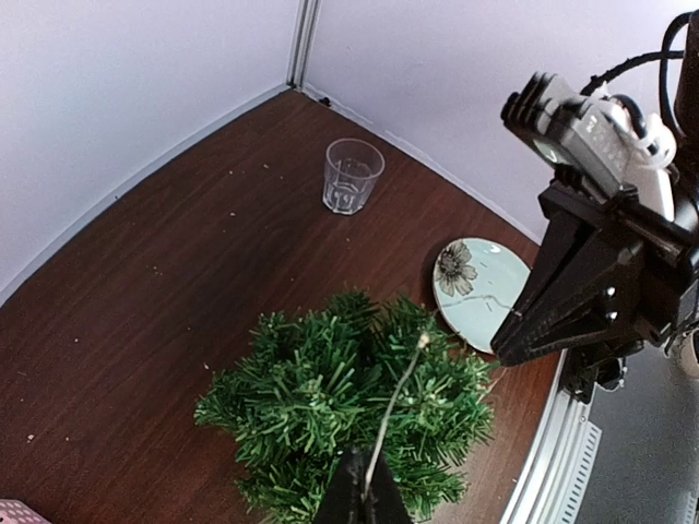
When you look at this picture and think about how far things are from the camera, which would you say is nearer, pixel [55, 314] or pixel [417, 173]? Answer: pixel [55, 314]
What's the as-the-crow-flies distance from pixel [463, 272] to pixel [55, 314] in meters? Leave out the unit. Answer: 0.588
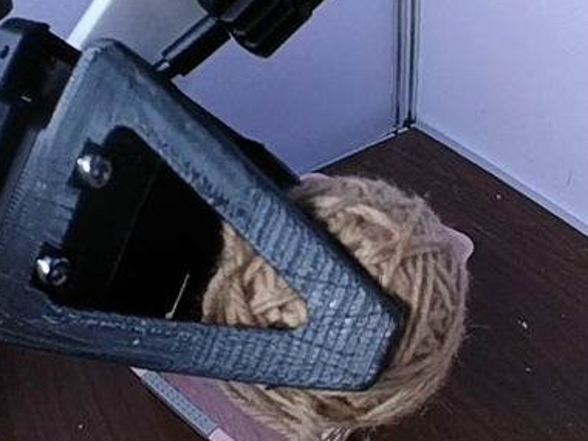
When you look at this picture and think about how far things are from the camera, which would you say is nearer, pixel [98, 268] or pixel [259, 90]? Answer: pixel [98, 268]
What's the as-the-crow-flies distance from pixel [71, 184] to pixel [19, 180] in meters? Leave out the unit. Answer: 0.013
